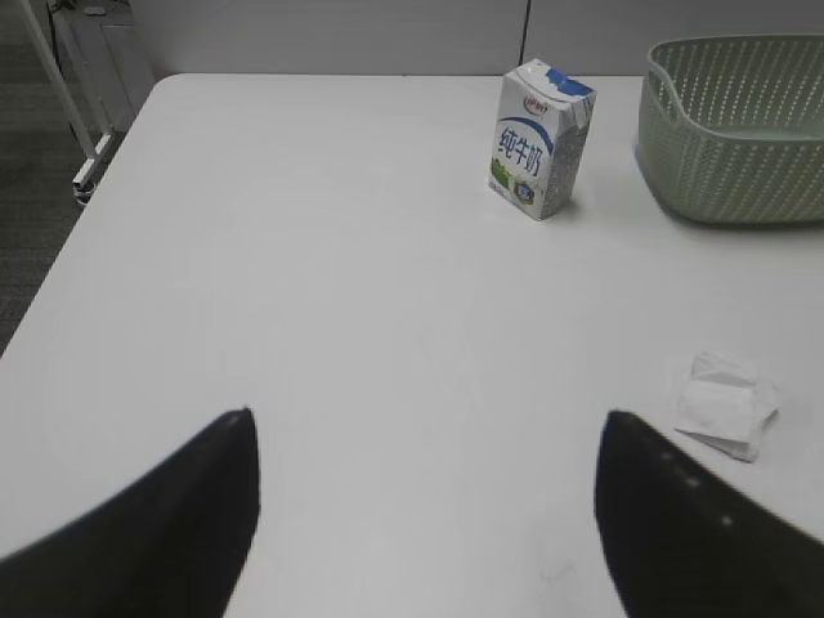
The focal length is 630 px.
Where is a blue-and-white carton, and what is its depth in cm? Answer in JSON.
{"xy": [545, 110], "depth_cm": 46.1}
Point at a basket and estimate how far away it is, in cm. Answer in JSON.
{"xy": [730, 116], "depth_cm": 59.1}
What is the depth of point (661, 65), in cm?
54.1
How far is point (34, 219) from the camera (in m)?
1.52
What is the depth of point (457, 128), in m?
0.61
